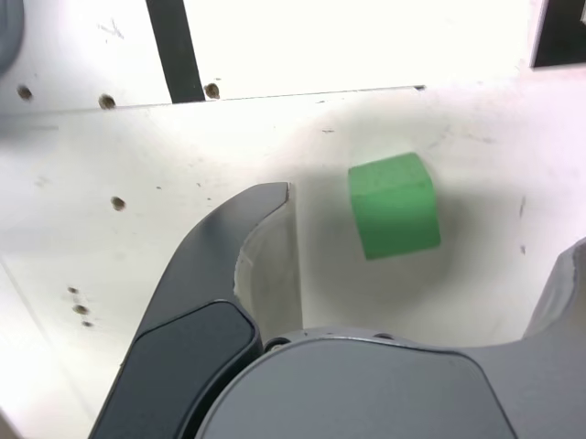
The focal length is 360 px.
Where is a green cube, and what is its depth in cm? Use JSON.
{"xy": [394, 206], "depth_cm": 17.9}
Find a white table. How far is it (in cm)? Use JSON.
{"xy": [83, 238], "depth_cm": 26.0}
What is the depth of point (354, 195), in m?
0.18
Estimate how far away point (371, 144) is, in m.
0.20
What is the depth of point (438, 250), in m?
0.23
